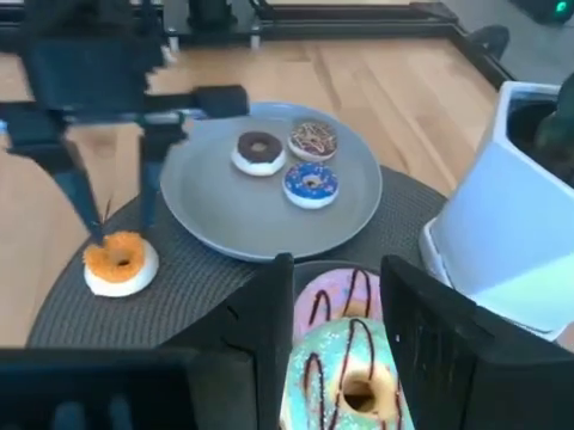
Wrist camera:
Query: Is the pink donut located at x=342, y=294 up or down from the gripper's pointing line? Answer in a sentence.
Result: In the gripper's frame, pointing straight at the pink donut located at x=342, y=294 requires the gripper to move down.
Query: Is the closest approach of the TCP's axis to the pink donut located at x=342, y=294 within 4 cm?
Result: no
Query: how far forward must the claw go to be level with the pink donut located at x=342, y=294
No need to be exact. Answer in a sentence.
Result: Along where the gripper points, the separation between its tips and the pink donut located at x=342, y=294 is 13 cm.
